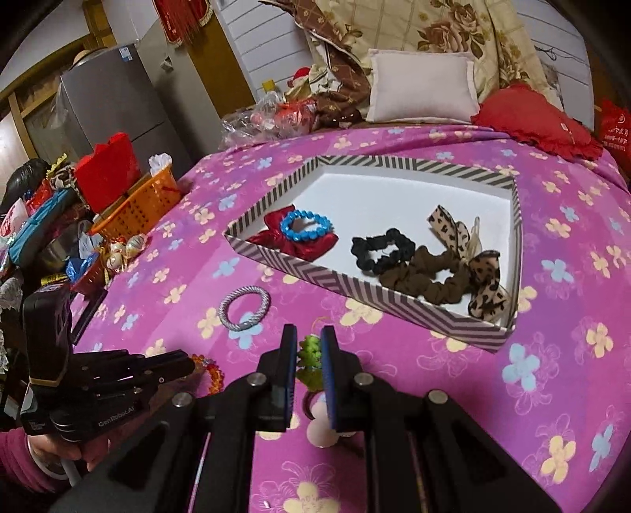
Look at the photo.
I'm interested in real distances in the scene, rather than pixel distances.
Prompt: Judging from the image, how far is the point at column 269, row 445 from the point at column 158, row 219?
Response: 68.0 centimeters or so.

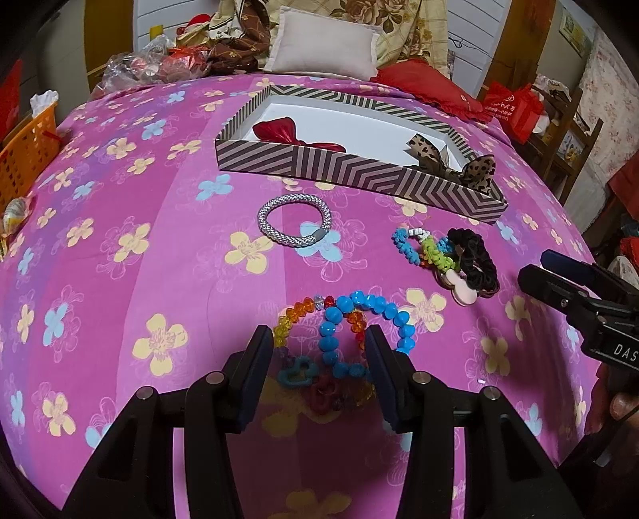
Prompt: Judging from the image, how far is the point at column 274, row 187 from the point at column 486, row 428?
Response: 22.9 centimeters or so.

